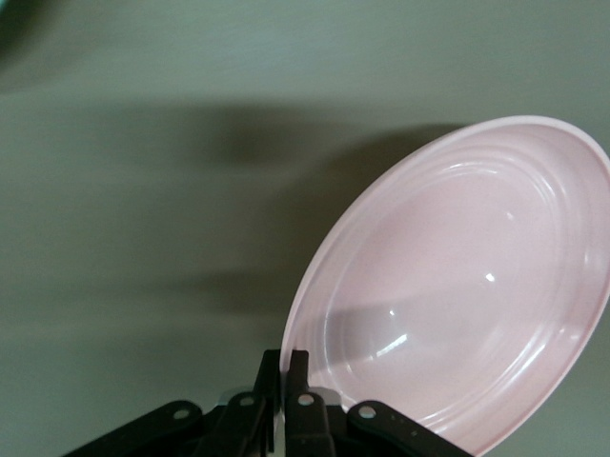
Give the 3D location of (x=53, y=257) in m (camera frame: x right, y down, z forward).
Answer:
(-0.143, 0.014, 0.205)

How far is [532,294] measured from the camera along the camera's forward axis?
20.9 cm

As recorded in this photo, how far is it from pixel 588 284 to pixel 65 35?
29.1cm

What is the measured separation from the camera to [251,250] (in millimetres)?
213

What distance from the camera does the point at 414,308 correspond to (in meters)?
0.21

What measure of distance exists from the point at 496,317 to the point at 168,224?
0.20m

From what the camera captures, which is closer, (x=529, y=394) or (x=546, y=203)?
(x=546, y=203)

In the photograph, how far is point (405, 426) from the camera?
4.04 inches

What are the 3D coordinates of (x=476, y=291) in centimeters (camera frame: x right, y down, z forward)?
(9.6, 3.4, 20.9)

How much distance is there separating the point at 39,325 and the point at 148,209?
4.09 inches

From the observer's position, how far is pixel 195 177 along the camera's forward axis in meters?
0.20

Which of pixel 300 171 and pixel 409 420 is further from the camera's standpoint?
pixel 300 171

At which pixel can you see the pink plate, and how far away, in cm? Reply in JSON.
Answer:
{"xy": [457, 286], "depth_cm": 20.7}

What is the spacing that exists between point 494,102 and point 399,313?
0.12 metres

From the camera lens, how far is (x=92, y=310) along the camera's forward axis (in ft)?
0.72

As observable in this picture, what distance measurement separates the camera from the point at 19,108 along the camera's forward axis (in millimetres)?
176

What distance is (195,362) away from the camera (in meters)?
0.24

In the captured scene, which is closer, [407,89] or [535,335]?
[407,89]
